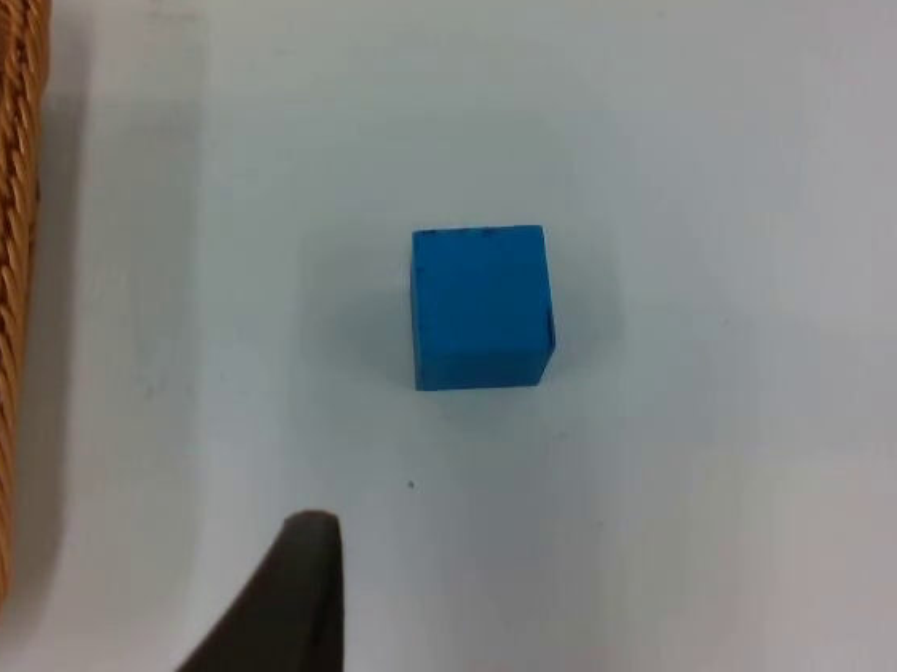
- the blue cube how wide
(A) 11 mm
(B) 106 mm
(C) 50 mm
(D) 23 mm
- (C) 50 mm
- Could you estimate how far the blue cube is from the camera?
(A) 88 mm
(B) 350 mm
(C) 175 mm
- (B) 350 mm
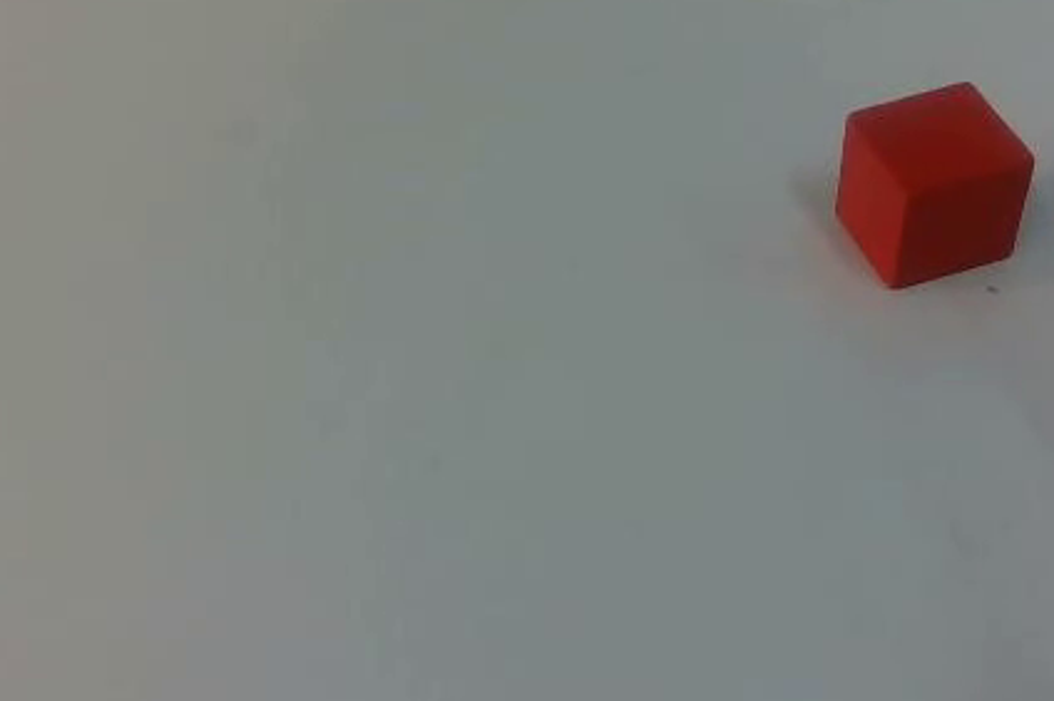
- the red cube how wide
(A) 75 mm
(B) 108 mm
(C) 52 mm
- (A) 75 mm
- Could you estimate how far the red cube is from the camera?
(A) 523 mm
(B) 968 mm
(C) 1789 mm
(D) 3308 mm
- (A) 523 mm
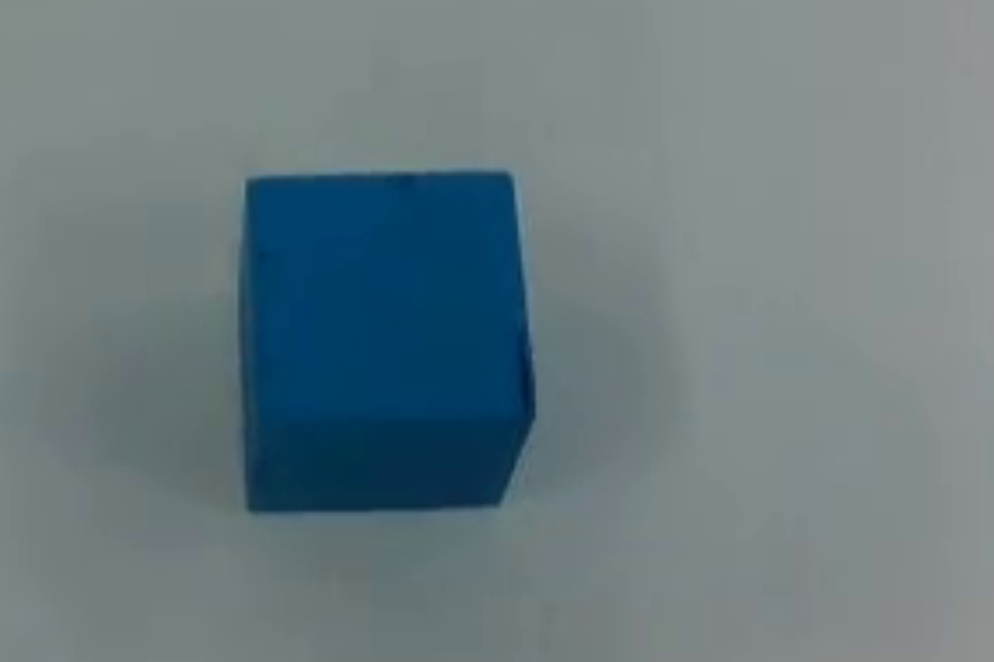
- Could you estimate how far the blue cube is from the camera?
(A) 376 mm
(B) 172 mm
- (A) 376 mm
